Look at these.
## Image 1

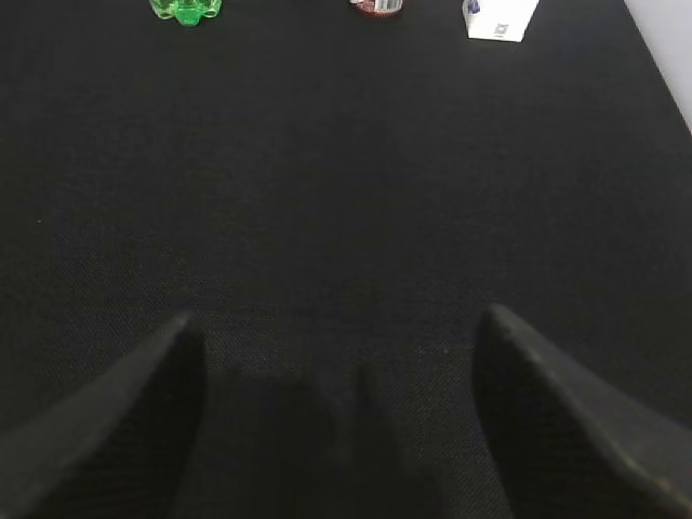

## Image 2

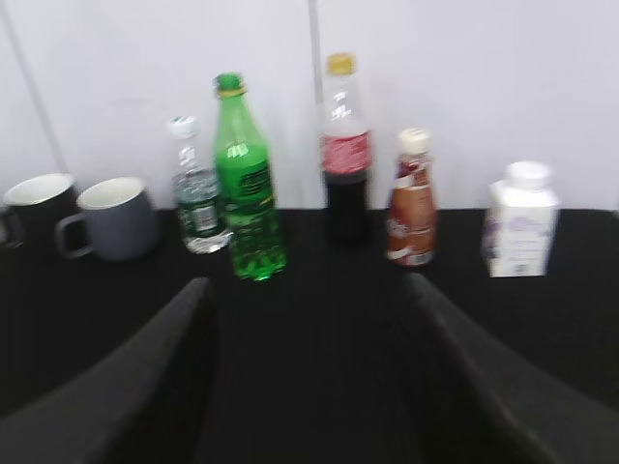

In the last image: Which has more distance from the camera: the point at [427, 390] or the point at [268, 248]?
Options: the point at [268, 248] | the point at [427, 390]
the point at [268, 248]
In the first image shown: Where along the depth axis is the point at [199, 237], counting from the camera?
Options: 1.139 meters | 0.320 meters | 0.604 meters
0.320 meters
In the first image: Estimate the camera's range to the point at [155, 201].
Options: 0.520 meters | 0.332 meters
0.332 meters
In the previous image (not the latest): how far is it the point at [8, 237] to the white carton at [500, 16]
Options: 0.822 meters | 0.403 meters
0.403 meters
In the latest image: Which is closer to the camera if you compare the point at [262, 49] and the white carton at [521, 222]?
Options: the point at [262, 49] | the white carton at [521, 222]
the white carton at [521, 222]
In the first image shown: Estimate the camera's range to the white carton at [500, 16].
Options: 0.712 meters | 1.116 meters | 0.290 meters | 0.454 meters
0.454 meters
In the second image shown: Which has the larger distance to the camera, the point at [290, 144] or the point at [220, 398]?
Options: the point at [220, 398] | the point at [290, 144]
the point at [290, 144]
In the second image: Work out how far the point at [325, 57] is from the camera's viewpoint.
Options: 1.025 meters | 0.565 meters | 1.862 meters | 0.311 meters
0.565 meters
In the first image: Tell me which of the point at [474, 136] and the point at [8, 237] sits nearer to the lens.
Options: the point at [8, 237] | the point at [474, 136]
the point at [8, 237]
